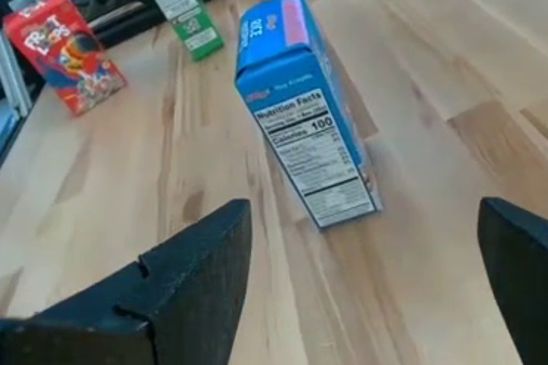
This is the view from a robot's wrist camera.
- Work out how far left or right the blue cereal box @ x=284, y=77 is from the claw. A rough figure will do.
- Left 3 centimetres.
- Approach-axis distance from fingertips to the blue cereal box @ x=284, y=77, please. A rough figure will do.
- 13 centimetres.
